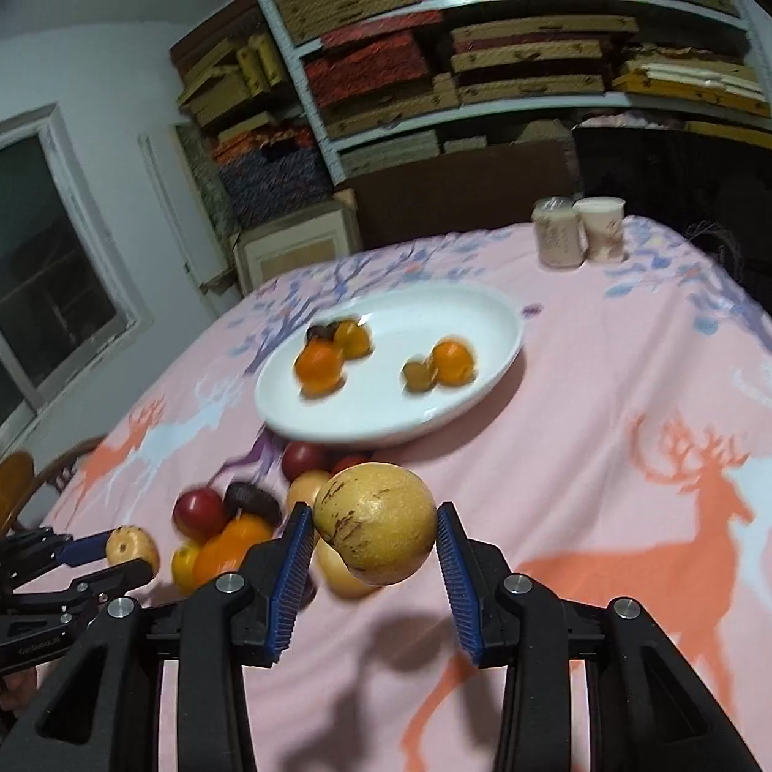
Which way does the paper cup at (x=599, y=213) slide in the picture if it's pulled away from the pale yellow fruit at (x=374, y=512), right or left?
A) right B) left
A
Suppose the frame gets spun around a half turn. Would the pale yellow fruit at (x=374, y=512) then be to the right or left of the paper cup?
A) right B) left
A
